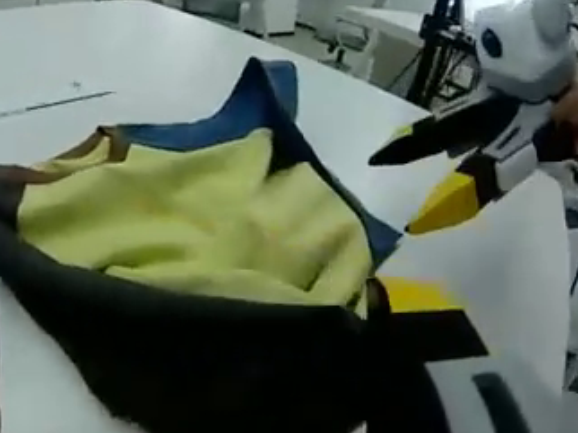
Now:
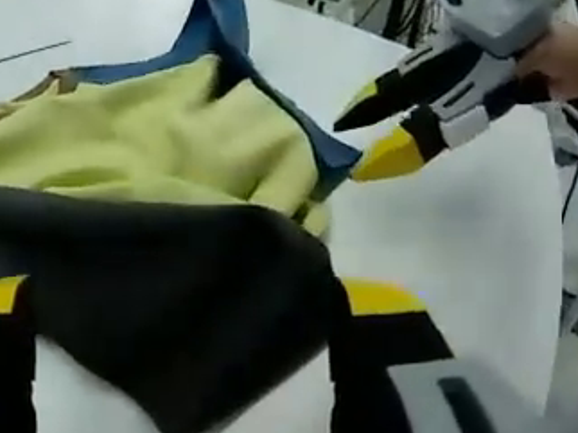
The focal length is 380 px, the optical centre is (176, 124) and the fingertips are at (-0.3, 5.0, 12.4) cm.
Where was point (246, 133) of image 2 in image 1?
[308, 223]
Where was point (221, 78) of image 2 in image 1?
[275, 155]
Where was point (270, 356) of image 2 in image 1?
[328, 429]
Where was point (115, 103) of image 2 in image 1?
[172, 176]
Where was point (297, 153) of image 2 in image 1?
[354, 243]
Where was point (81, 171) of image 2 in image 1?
[142, 249]
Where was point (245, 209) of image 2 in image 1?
[313, 308]
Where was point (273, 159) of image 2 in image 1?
[333, 249]
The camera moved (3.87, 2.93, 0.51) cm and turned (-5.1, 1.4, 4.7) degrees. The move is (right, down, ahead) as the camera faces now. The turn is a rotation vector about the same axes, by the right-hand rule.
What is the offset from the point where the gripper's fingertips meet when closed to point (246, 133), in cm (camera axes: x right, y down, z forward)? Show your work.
Match in image 1: (308, 223)
Lens distortion: too large to triangulate
Depth by eye ~ 21.0 cm
Right of the camera = (x - centre x) * depth / focal length = (246 - 176) * 21.0 / 380 = 3.9 cm
Down from the camera = (y - centre y) * depth / focal length = (133 - 124) * 21.0 / 380 = 0.5 cm
From the fingertips = (right, down, depth) - fingertips = (3.9, 0.5, 21.0) - (-0.3, 5.0, 12.4) = (4.2, -4.5, 8.6) cm
Between the fingers? no
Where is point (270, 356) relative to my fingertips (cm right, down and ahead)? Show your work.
Match in image 1: (328, 429)
Lens distortion: too large to triangulate
Depth by eye ~ 13.2 cm
Right of the camera ~ 3.9 cm
Down from the camera ~ 9.6 cm
From the fingertips = (right, down, depth) - fingertips = (3.9, 9.6, 13.2) - (-0.3, 5.0, 12.4) = (4.2, 4.6, 0.8) cm
Between the fingers? no
